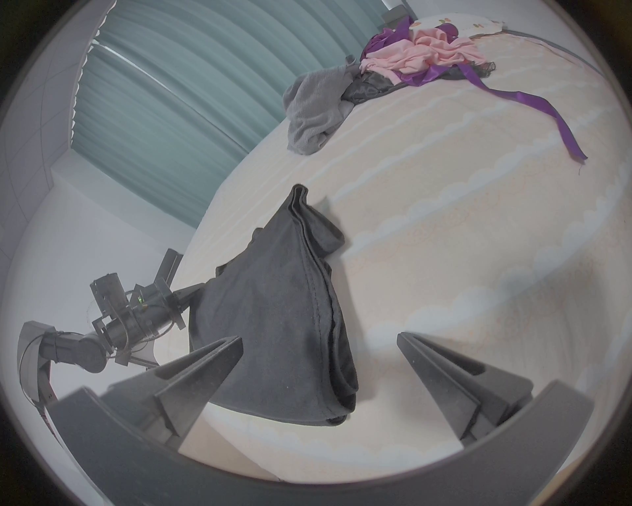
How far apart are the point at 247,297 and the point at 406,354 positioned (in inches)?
6.33

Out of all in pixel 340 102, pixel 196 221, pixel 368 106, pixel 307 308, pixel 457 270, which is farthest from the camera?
pixel 196 221

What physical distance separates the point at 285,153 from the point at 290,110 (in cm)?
15.4

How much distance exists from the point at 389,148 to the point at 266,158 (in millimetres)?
538

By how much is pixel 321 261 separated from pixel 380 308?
2.47 inches

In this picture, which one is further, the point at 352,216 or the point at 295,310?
the point at 352,216

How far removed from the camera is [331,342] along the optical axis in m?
0.106

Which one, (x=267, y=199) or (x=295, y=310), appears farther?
(x=267, y=199)

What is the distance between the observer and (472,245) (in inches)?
3.32

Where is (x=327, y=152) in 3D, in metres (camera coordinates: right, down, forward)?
(0.020, -0.174, 0.268)

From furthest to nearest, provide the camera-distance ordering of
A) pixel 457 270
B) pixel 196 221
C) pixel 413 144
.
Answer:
pixel 196 221 > pixel 413 144 > pixel 457 270

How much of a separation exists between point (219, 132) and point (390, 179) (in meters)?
1.777

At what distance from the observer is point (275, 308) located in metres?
0.145

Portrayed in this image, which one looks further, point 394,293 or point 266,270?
point 266,270

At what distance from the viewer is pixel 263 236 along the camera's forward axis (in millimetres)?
204

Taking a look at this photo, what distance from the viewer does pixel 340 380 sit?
8.9 cm

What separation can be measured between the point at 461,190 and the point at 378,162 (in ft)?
0.332

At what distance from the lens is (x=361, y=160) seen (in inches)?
7.69

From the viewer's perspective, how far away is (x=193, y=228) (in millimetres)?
2275

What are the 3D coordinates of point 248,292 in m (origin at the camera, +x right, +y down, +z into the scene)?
(-0.075, 0.043, 0.181)

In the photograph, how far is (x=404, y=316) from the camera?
96 mm

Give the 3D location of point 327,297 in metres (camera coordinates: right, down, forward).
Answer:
(0.009, 0.033, 0.125)

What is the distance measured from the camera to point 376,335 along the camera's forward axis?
0.102 metres
